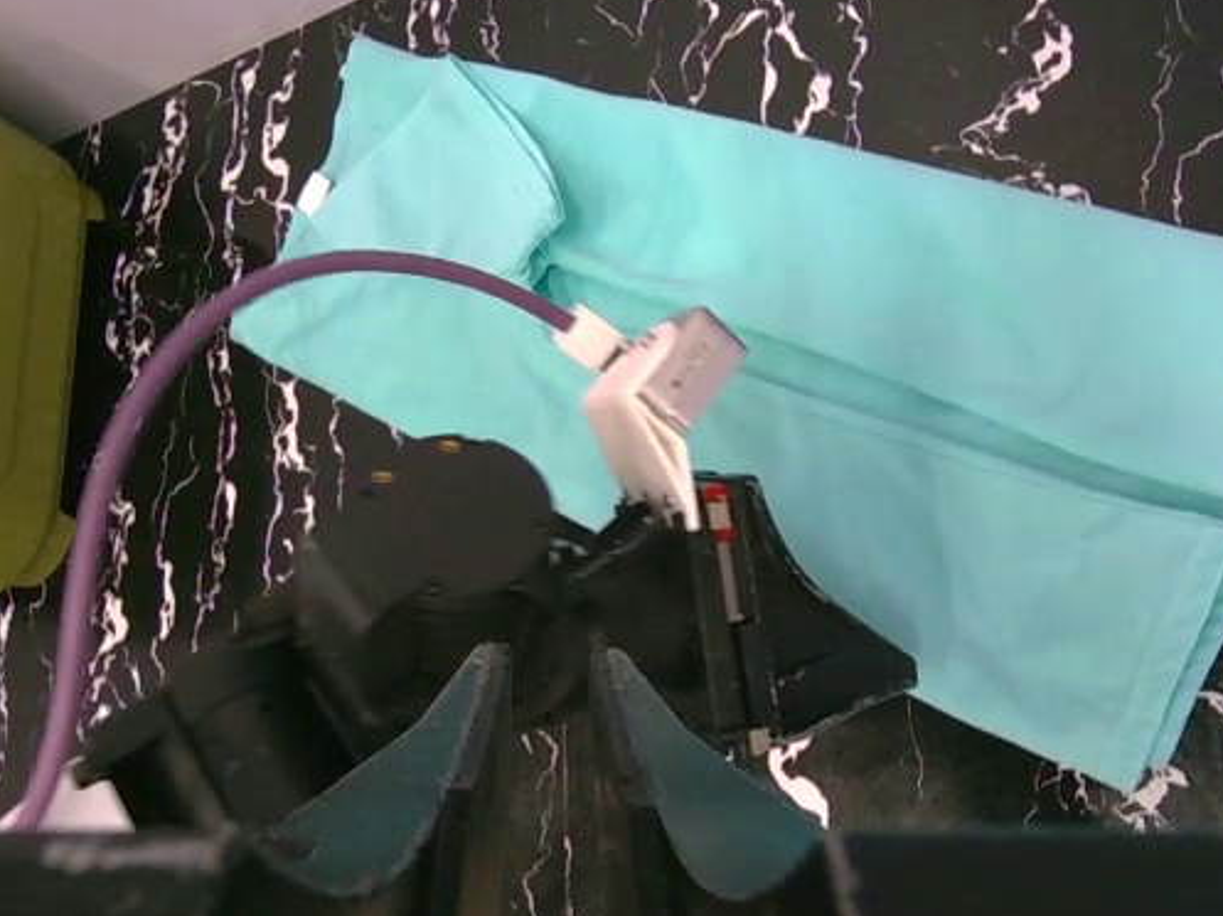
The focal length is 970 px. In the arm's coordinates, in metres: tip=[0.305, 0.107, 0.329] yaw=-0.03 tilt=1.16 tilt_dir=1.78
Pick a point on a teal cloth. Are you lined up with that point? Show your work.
Teal cloth: at (1032, 422)
Where the gripper would land if lowered straight down: (901, 732)
Offset right in the picture: about 0.066 m
Offset up in the picture: about 0.128 m
Picture right, in the arm's axes = (cos(yaw), sin(yaw)) = (cos(-0.03), sin(-0.03)) = (1.000, -0.030)
Picture up, in the arm's axes = (-sin(yaw), cos(yaw)) = (0.030, 1.000)
Move = offset right * picture right + offset up * picture up = 0.066 * (1.000, -0.030) + 0.128 * (0.030, 1.000) = (0.070, 0.126) m
New position = tip + move = (0.305, 0.107) + (0.070, 0.126) = (0.375, 0.233) m
Length of the move = sqrt(0.070^2 + 0.126^2) = 0.144 m
Lined up (within 0.02 m)? 0.144 >= 0.02, so no
